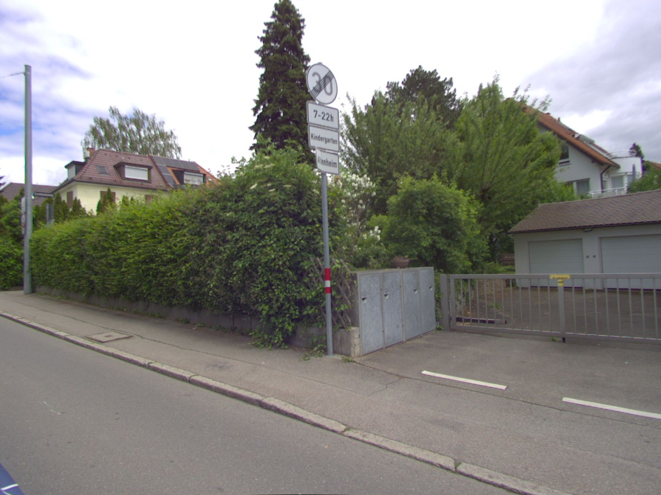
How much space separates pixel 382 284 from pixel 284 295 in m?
1.56

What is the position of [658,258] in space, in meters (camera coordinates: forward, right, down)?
(15.76, 11.84, 0.40)

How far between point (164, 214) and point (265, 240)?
353 cm

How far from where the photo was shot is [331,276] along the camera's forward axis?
601cm

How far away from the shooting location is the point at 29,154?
628 inches

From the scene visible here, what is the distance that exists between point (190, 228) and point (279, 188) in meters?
2.27

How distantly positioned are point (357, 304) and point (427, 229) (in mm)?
4105

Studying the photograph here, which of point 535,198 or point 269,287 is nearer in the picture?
point 269,287

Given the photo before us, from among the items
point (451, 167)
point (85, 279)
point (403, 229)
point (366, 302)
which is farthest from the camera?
point (451, 167)

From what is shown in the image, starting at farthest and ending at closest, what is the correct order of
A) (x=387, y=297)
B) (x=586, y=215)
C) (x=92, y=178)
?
(x=92, y=178)
(x=586, y=215)
(x=387, y=297)

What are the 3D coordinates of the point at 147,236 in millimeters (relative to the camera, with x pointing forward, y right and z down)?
(9172, -4185, -248)

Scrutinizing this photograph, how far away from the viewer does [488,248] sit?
12.4 m

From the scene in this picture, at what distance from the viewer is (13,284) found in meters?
18.8

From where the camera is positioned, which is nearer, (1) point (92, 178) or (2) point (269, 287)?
(2) point (269, 287)

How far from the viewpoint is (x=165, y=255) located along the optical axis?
28.3 ft

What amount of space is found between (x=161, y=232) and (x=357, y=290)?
495cm

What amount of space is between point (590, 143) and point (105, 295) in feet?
111

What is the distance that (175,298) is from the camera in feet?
28.7

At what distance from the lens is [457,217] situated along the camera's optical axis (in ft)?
30.6

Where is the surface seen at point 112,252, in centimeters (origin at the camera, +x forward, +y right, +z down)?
(1022, -558, 13)

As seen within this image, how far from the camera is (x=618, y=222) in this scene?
16.2 m

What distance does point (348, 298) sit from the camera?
5.93m

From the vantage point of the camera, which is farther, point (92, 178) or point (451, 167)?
point (92, 178)
